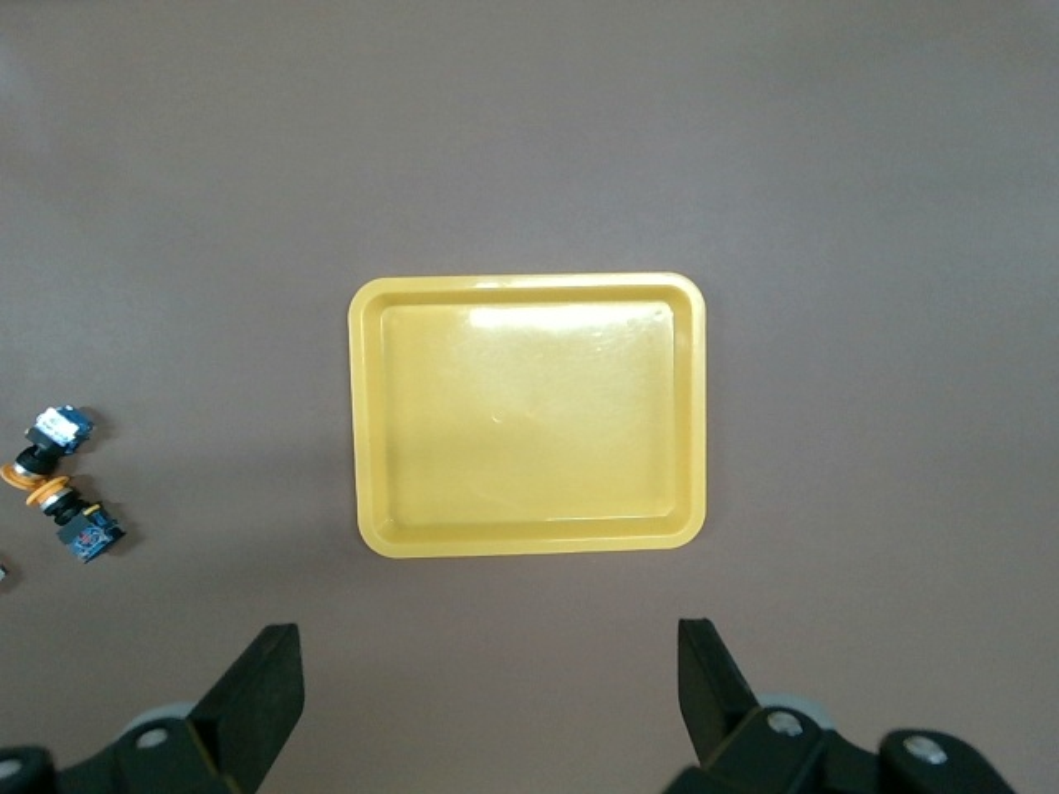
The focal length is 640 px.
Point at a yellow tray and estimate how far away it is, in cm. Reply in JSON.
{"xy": [527, 416], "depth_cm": 62.7}
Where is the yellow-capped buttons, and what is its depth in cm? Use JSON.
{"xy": [50, 449], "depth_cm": 58.8}
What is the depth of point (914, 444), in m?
0.642
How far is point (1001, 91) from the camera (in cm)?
61.9
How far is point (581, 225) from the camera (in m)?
0.615
